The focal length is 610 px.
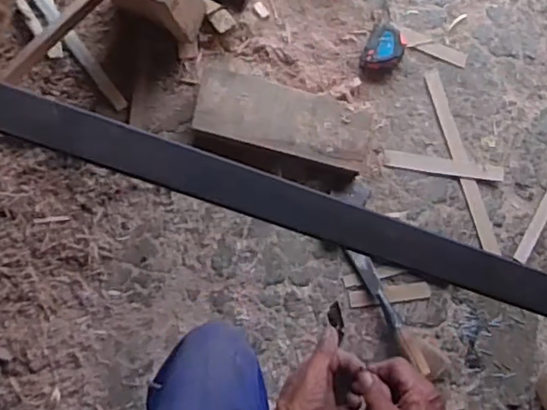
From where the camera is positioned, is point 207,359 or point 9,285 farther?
point 9,285

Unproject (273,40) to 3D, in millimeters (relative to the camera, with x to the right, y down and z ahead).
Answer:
(2, -308, 1157)

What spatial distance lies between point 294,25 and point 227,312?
0.547 metres

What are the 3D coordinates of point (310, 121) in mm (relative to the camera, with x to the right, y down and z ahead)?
(68, -149, 1088)

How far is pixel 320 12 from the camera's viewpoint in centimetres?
116.7

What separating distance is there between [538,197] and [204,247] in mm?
639

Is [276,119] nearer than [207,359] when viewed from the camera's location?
No

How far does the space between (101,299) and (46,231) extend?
14.5 cm

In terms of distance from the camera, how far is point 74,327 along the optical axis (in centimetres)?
111.2

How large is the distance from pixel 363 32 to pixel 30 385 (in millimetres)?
843

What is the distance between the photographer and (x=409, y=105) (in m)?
1.152

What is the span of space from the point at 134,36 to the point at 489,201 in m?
0.715

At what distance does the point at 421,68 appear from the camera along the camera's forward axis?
1.158m

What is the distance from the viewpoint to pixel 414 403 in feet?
1.865

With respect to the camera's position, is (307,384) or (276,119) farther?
(276,119)

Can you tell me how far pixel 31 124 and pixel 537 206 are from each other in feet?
3.250

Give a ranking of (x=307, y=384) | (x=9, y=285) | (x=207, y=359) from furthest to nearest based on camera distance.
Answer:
(x=9, y=285)
(x=207, y=359)
(x=307, y=384)

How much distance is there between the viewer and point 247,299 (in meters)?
1.128

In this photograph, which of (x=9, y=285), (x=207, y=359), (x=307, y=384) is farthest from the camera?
(x=9, y=285)

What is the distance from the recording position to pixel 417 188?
1139 millimetres

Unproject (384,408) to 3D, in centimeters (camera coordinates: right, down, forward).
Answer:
(10.6, 19.5, 57.6)

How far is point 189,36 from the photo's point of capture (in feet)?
3.459

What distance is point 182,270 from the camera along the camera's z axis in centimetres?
113.6
